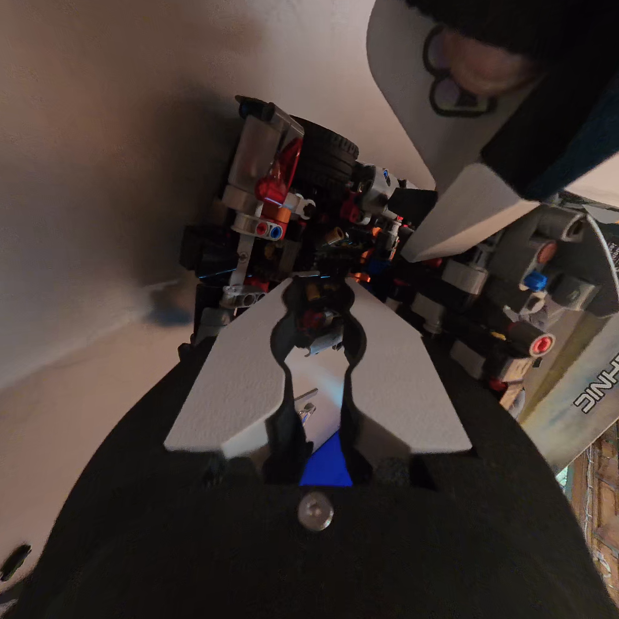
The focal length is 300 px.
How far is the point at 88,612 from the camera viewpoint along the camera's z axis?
0.04 m

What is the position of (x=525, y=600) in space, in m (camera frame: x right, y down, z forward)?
(0.030, 0.040, 0.040)

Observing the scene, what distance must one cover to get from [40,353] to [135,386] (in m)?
0.05

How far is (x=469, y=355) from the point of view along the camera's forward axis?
9.5cm

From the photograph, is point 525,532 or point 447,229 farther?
point 447,229

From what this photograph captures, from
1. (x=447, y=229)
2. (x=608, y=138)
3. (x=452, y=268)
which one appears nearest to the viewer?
(x=608, y=138)

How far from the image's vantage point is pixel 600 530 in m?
3.88

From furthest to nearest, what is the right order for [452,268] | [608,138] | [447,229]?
[452,268] → [447,229] → [608,138]

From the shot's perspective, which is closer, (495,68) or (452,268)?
(495,68)

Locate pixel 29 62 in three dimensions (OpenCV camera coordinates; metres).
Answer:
(-0.078, -0.069, 0.085)

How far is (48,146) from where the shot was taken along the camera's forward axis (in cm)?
9.6

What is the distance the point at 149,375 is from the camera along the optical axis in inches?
6.60

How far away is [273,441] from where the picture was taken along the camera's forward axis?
0.07 m

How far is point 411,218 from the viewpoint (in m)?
0.14

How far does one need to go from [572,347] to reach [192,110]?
1.316 feet

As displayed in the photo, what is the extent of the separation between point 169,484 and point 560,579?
67 mm

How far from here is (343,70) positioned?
6.33 inches

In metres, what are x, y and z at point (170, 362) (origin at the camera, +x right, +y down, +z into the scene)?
(-0.080, 0.030, 0.173)

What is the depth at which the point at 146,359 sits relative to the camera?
16.2cm

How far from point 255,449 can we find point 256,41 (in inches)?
6.09

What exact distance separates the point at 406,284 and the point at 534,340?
0.199 feet

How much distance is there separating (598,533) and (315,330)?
619.5 centimetres
